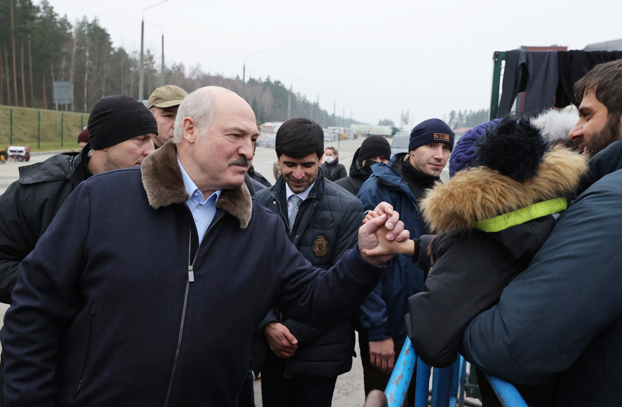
Estimate the camera's range to the brown fur collar @ (499, 192). Answer in a sentence.
=> It's about 1.4 m away.
What's the distance to the purple knit hat @ (467, 148) from the camera position? Answer in a sentence.
=> The camera is 1.6 m from the purple knit hat @ (467, 148).
please estimate depth for the spot at pixel (138, 132)
Answer in a sentence.
=> It's about 2.1 m away.
